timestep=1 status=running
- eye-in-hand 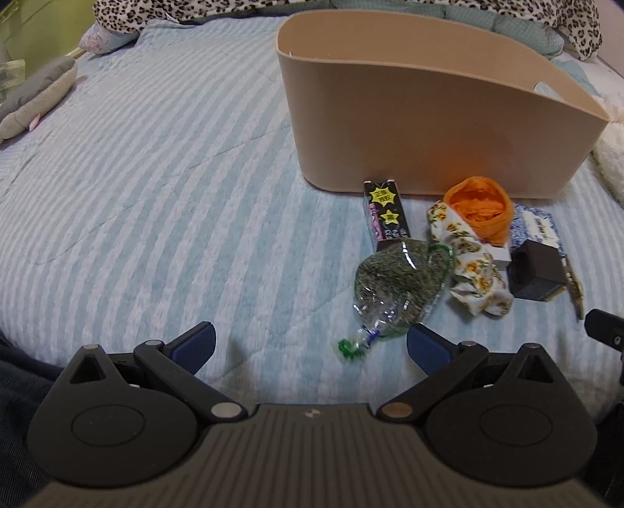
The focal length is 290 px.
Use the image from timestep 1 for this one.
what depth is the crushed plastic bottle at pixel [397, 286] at 0.166 metres
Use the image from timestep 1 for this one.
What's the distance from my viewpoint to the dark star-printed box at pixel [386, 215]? 0.186 metres
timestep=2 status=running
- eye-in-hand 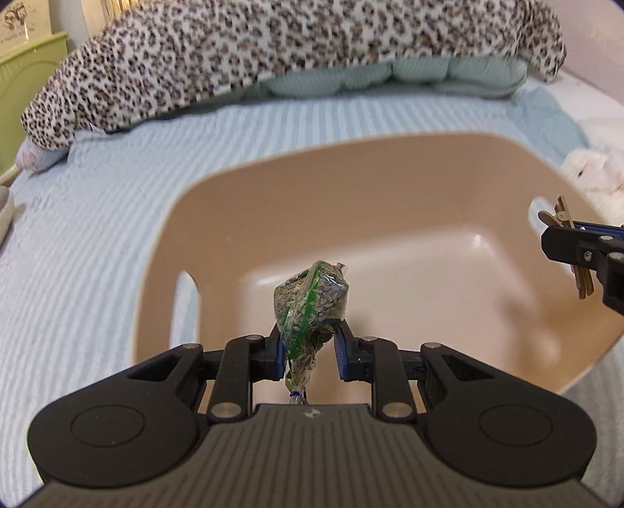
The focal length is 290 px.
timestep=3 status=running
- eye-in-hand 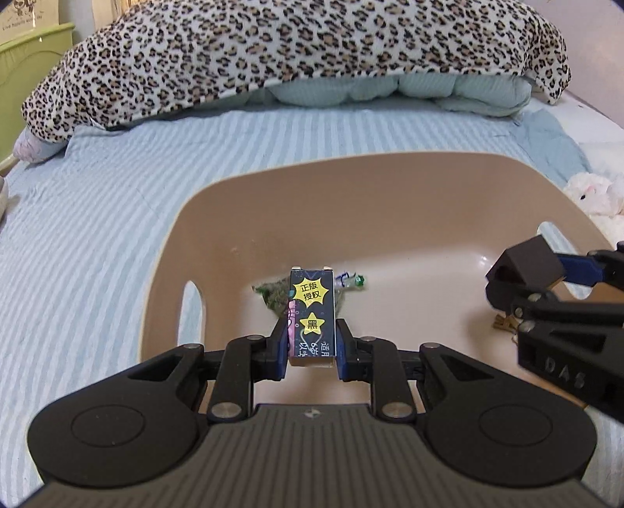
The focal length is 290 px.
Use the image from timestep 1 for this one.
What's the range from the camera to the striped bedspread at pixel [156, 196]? 0.234 metres
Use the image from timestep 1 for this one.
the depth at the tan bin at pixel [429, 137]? 0.167 metres
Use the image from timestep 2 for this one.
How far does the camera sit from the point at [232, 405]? 0.061 metres
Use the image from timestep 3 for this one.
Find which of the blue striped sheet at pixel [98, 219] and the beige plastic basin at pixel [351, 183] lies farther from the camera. the blue striped sheet
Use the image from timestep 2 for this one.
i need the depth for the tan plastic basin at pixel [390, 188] 0.236 metres
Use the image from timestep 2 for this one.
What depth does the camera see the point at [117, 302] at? 0.257 metres
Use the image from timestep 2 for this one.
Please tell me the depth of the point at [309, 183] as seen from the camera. 0.221 metres
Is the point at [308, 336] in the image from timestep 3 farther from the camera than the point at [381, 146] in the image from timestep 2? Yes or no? no
